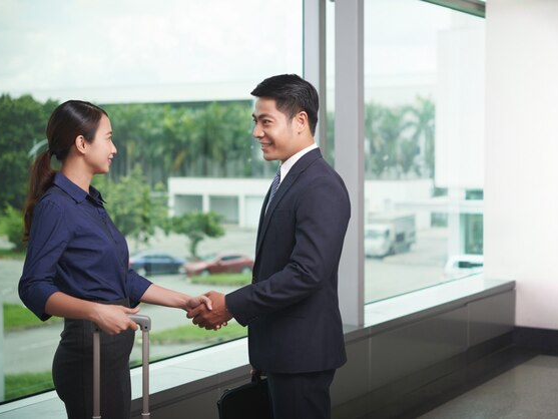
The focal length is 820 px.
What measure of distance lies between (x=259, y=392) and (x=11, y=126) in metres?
2.63

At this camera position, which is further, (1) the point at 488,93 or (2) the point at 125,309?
(1) the point at 488,93

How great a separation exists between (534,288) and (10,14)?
432cm

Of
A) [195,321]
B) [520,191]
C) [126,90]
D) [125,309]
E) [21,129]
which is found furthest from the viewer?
[126,90]

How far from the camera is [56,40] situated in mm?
5788

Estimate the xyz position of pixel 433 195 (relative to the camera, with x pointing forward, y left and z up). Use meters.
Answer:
(6.66, -1.25, 0.11)

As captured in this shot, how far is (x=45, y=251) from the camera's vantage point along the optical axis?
6.81 ft

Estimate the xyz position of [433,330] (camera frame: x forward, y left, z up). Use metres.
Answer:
(5.40, -1.02, -0.79)

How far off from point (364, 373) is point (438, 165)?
257 cm

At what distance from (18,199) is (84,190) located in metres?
2.63

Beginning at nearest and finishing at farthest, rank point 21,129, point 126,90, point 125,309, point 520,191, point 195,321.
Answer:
point 125,309 → point 195,321 → point 21,129 → point 520,191 → point 126,90

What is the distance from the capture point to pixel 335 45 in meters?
4.75

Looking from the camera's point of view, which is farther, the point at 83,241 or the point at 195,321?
the point at 195,321

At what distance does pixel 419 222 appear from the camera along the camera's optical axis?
6.49 metres

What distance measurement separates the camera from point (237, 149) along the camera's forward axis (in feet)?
30.3

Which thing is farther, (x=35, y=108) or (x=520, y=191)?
(x=520, y=191)

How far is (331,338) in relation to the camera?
244cm

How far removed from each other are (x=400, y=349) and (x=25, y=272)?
3.32 m

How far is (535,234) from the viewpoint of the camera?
642 cm

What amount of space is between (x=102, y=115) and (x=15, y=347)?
2.98 metres

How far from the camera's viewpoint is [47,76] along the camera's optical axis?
5.58 metres

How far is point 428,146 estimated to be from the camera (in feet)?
21.9

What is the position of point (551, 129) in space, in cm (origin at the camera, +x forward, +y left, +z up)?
(628, -209, 61)
